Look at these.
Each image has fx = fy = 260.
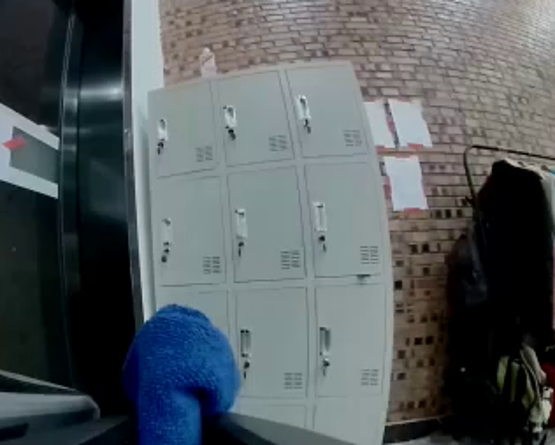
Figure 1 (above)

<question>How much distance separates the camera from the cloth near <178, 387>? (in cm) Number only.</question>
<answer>6.9</answer>
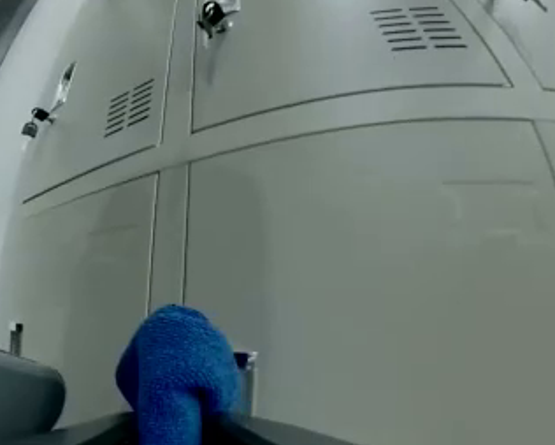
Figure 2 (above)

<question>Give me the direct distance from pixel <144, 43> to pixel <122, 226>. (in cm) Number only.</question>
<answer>27.2</answer>
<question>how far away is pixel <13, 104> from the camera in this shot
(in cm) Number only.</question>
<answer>31.8</answer>
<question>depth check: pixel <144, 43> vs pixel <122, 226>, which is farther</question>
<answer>pixel <144, 43></answer>
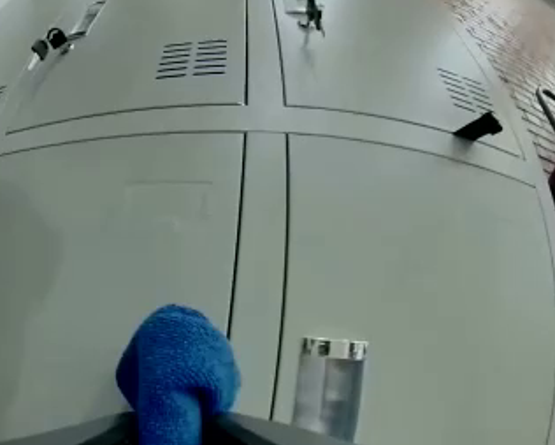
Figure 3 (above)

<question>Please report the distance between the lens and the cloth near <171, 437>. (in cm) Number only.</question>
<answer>6.0</answer>
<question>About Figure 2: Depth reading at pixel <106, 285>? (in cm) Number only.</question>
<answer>19.3</answer>
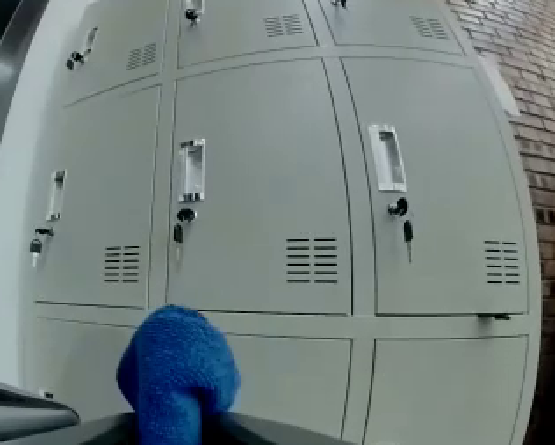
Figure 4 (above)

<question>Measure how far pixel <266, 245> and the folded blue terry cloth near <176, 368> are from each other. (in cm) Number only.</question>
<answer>30.5</answer>
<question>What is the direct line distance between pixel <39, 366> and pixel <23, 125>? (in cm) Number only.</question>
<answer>53.4</answer>
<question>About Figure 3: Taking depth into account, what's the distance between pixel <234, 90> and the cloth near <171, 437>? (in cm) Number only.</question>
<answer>24.9</answer>
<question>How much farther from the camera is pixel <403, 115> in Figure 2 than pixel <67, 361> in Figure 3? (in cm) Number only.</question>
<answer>7.0</answer>
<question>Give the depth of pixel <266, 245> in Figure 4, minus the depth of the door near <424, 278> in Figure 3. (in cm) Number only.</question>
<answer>19.6</answer>
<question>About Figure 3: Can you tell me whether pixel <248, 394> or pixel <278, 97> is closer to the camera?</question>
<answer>pixel <248, 394></answer>
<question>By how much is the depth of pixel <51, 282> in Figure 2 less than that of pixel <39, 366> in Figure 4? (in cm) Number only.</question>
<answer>10.1</answer>
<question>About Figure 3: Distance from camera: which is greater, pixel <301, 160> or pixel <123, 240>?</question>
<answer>pixel <301, 160></answer>
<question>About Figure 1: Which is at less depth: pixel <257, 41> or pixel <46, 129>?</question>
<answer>pixel <46, 129></answer>
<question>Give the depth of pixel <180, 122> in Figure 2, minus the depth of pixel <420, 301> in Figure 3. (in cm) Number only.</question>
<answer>6.2</answer>
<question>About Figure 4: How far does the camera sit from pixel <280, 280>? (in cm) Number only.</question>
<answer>36.2</answer>
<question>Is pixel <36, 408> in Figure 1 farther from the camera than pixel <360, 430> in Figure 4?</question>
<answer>Nope.</answer>
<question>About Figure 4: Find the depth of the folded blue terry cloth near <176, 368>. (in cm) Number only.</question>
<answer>7.3</answer>
